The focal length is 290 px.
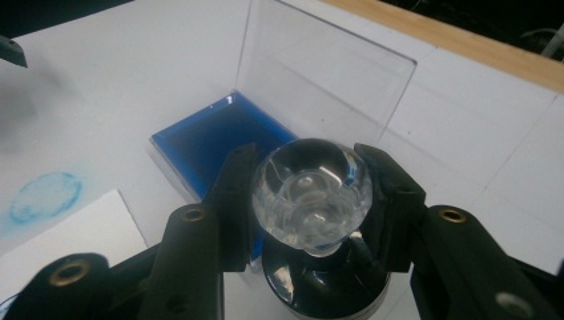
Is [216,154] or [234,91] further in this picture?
[234,91]

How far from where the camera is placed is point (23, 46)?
360mm

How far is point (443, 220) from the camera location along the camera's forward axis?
67 millimetres

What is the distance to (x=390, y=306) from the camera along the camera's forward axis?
16.0 cm

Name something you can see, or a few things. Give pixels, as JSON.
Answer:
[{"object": "clear round-knobbed stamp", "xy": [310, 191]}]

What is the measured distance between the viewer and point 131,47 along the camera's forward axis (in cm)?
35.0

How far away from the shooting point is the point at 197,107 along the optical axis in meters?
0.274

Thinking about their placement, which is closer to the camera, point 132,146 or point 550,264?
point 550,264

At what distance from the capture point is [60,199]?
0.213 meters

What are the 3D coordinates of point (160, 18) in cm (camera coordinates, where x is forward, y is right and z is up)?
(39.7, -16.7, 19.6)

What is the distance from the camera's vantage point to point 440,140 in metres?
0.237

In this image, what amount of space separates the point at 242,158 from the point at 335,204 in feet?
0.111

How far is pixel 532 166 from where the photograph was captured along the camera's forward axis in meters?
0.217

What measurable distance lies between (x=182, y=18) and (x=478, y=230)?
431 millimetres

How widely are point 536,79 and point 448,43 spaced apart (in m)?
0.103

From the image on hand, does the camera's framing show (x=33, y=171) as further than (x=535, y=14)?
No

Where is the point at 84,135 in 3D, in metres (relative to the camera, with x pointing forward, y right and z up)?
(0.256, -0.176, 0.022)

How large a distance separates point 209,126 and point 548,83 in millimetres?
353
